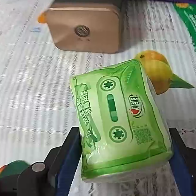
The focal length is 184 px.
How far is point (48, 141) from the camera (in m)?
0.157
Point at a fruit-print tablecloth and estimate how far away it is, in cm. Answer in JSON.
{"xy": [7, 110], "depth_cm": 17.1}
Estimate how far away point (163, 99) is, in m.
0.184
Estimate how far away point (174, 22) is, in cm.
25.3
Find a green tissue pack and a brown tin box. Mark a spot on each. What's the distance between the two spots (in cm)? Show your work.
Green tissue pack: at (120, 116), depth ~ 10.5 cm
Brown tin box: at (87, 14), depth ~ 17.1 cm
Difference in the image plane ~ 9.4 cm
Depth difference = 17.1 - 10.5 = 6.6 cm
Straight-line distance = sqrt(difference in the image plane**2 + depth difference**2) = sqrt(9.4**2 + 6.6**2) = 11.5 cm
